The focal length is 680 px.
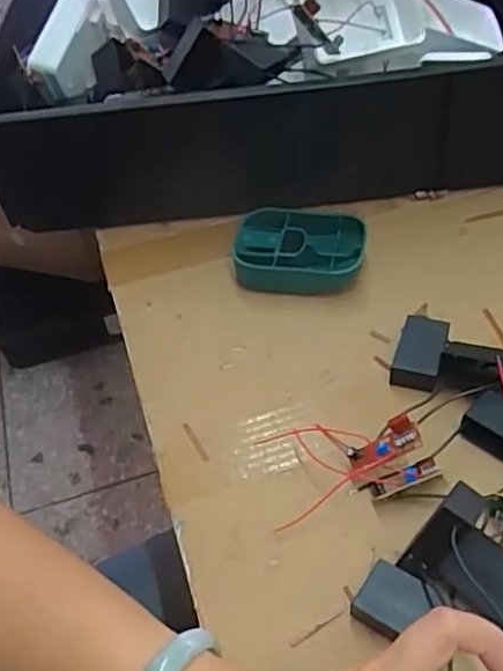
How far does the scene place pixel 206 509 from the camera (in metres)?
0.377

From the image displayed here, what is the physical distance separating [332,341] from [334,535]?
0.147m

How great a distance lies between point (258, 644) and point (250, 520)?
0.070m

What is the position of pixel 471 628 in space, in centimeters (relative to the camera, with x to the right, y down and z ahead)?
(8.0, 10.7, 23.3)

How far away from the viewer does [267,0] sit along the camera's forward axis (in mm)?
559

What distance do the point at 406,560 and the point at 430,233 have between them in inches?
11.16

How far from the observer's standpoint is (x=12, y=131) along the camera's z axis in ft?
1.631

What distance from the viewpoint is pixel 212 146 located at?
20.04 inches

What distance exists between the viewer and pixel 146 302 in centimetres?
49.9

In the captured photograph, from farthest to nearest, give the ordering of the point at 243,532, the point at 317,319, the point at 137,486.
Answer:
the point at 137,486, the point at 317,319, the point at 243,532

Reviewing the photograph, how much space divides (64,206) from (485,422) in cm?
36.0

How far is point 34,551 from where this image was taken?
11.96 inches

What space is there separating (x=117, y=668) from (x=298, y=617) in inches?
3.74

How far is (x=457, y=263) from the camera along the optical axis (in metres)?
0.500

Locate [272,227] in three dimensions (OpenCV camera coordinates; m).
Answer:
(0.016, -0.077, 0.514)

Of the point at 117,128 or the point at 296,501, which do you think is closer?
the point at 296,501

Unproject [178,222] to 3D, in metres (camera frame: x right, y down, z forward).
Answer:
(-0.058, -0.088, 0.562)

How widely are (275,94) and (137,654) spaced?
37.2 centimetres

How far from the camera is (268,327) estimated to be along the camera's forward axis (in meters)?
0.477

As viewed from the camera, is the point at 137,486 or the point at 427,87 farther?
the point at 137,486

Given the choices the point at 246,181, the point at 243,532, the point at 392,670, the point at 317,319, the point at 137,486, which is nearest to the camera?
the point at 392,670

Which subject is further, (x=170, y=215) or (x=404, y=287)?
(x=170, y=215)

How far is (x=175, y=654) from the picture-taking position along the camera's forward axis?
270mm
